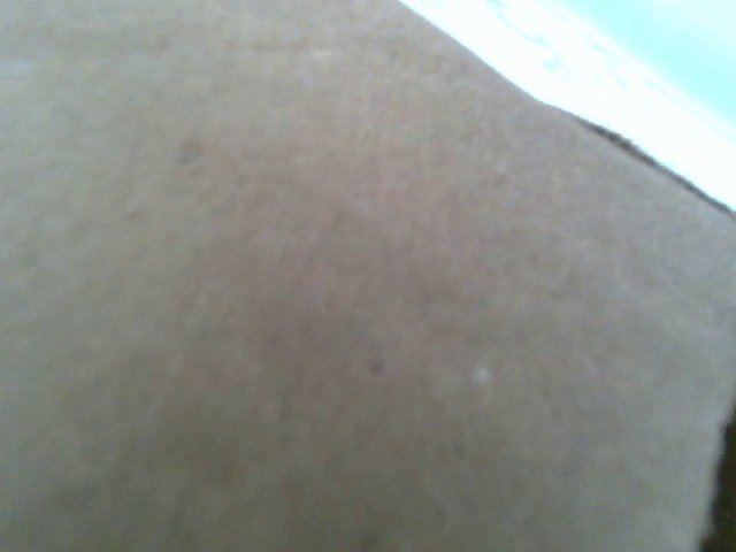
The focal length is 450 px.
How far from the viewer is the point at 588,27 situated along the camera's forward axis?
336 mm

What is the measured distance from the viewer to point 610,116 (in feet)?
0.960

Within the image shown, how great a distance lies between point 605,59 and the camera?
319 mm

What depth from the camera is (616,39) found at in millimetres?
333

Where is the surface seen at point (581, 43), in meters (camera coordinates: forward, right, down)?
(0.323, 0.154, -0.170)

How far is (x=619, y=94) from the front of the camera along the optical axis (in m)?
0.305

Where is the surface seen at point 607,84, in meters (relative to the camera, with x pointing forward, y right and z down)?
(0.307, 0.164, -0.134)

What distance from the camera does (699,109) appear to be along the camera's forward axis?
32.1 cm

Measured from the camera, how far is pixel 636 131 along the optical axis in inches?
11.46

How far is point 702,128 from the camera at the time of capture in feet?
1.010

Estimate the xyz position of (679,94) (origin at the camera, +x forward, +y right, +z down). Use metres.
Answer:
(0.324, 0.225, -0.134)

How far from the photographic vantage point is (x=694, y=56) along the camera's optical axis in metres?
0.316
